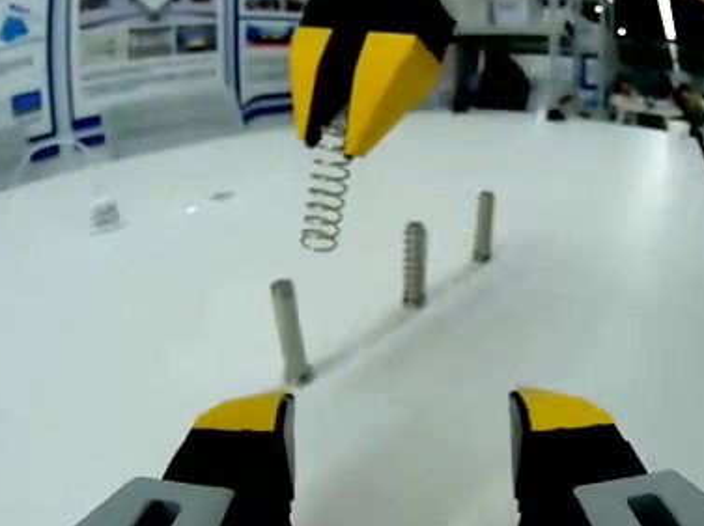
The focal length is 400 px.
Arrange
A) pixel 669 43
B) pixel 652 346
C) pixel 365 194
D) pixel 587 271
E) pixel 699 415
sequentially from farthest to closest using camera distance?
pixel 669 43 > pixel 365 194 > pixel 587 271 > pixel 652 346 > pixel 699 415

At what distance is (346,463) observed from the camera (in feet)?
0.517

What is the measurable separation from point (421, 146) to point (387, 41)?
2.338 ft

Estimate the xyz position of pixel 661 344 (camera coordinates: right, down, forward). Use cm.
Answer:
(19.4, 6.0, 19.3)

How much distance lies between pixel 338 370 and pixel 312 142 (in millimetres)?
125

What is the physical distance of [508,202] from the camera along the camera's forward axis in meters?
0.452

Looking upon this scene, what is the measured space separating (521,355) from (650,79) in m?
4.197

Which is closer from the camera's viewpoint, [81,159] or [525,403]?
[525,403]

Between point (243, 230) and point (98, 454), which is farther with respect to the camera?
point (243, 230)

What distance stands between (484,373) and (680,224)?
1.221 ft

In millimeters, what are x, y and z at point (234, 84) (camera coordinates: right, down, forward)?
(-716, -1018, 2085)

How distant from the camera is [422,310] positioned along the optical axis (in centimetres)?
26.3

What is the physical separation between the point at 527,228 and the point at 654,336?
0.196 m

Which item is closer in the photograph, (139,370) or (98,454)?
(98,454)

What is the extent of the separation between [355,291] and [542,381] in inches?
5.74

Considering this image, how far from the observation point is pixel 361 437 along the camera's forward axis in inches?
6.72

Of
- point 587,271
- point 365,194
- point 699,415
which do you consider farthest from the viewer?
point 365,194

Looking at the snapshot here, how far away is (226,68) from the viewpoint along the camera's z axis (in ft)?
6.608

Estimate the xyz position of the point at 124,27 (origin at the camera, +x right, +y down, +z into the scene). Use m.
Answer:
(-1.225, -1.146, 1.525)

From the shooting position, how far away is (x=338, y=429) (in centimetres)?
17.6

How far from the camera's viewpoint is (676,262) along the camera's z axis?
0.281 metres

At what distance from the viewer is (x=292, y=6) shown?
2.113 metres

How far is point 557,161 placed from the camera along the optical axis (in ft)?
2.165
